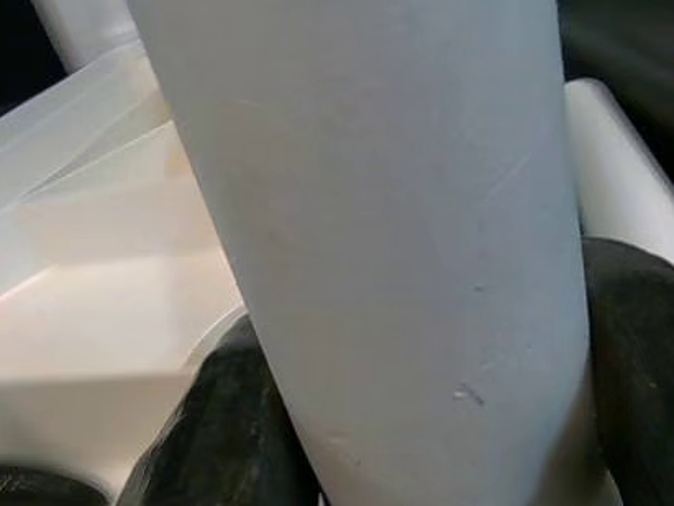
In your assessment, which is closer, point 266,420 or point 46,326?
point 266,420

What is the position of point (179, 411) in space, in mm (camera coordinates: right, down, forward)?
(-16, 16, 70)

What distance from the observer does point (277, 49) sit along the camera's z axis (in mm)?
51

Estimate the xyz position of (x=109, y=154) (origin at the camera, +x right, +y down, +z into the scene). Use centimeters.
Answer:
(-13.7, -6.0, 40.4)

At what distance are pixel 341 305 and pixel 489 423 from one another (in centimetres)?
1.9

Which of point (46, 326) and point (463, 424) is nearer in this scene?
point (463, 424)

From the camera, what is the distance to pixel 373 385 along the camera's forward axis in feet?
0.200

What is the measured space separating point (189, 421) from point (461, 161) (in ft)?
0.120

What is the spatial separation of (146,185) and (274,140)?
302 millimetres

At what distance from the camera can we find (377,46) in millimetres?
50

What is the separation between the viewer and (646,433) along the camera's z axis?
0.201 ft

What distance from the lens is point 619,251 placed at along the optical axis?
0.247 ft

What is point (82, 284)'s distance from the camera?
1.074 feet

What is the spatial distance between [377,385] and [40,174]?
0.378 metres

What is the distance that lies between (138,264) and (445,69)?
0.988ft

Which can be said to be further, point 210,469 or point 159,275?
point 159,275

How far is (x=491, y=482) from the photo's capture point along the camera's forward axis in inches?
2.57

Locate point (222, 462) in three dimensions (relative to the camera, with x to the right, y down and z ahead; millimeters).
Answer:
(-11, 19, 62)

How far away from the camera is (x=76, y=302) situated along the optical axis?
0.314 metres

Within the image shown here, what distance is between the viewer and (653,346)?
0.062 m

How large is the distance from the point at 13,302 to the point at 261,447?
296mm
